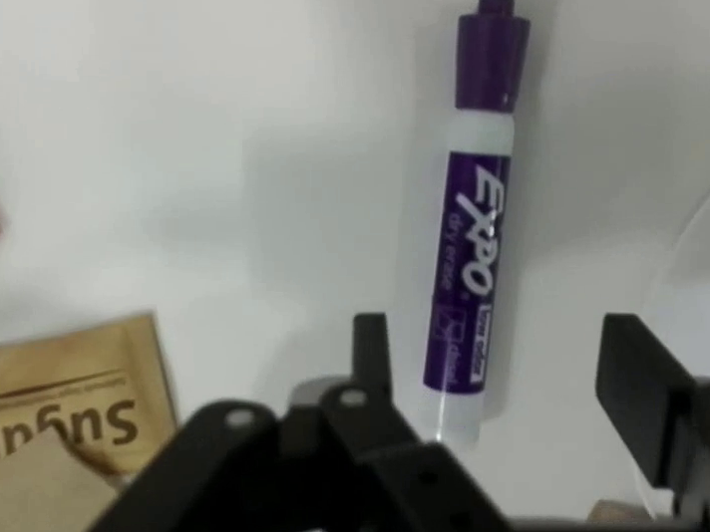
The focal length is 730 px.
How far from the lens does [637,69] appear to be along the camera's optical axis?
7.59 inches

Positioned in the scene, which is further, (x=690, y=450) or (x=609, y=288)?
(x=609, y=288)

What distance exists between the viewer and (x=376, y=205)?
0.200 m

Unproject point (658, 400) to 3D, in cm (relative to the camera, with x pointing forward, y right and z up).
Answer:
(13.4, 5.6, -2.5)

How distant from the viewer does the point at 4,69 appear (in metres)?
0.192

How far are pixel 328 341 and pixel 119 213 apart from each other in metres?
0.067

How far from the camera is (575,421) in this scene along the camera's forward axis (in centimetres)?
21.2

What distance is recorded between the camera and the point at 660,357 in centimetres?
14.0

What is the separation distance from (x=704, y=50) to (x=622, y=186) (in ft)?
0.132

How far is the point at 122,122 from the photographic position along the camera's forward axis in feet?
0.640

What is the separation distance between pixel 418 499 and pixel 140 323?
133 mm

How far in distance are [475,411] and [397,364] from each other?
2.6cm

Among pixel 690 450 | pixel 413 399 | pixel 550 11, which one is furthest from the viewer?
pixel 413 399

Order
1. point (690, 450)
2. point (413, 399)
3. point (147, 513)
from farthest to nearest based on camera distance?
point (413, 399), point (690, 450), point (147, 513)

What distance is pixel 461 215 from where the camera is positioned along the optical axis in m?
0.185

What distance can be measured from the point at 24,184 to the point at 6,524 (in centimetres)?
10.0

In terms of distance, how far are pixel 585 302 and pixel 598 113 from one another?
2.05 inches

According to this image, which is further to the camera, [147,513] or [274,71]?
[274,71]

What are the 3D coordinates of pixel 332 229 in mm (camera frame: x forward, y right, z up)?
(201, -6, 10)

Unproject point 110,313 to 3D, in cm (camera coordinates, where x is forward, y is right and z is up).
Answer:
(20.6, -6.9, -1.3)

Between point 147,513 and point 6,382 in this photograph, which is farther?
point 6,382

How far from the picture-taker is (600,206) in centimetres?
20.0

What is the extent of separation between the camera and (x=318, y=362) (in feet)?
0.684
